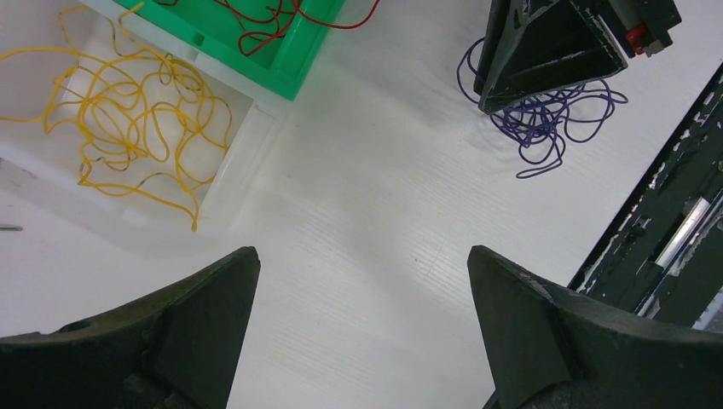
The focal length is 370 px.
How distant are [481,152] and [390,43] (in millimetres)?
118

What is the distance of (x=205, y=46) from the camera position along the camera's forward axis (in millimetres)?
221

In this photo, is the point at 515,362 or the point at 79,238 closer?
the point at 515,362

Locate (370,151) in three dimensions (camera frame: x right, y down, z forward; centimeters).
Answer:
(0.3, -4.6, 31.2)

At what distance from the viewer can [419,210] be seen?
321mm

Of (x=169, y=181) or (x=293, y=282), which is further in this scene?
(x=293, y=282)

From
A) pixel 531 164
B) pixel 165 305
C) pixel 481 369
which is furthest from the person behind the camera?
pixel 481 369

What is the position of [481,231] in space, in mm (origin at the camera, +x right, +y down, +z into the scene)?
(101, 23, 325)

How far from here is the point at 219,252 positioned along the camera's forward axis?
1.058ft

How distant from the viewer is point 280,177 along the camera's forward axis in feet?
1.027

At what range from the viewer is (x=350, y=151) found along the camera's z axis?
1.021ft

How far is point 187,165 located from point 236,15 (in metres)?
0.126

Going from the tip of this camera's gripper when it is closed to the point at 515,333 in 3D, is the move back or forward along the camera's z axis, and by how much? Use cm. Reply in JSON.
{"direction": "back", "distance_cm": 4.7}

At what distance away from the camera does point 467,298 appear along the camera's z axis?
335 mm

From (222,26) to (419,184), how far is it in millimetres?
203

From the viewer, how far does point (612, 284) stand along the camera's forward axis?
336 millimetres

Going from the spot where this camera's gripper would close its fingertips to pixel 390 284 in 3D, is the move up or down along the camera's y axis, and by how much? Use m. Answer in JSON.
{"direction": "down", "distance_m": 0.052}

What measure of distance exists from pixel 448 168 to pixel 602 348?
25.9 centimetres

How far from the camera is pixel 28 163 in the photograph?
0.230m

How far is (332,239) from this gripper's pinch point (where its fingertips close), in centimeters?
17.6

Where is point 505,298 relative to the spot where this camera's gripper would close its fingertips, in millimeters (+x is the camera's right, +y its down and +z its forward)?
(43, 9, -40)

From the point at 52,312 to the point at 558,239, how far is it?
1.504 feet

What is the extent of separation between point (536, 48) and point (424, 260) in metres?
0.194

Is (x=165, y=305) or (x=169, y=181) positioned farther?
(x=169, y=181)

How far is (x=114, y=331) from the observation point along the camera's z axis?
0.067 meters

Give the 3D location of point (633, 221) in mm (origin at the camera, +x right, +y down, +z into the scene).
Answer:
(239, 14, 327)

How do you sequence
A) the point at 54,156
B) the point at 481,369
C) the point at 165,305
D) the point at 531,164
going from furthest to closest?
1. the point at 481,369
2. the point at 531,164
3. the point at 54,156
4. the point at 165,305
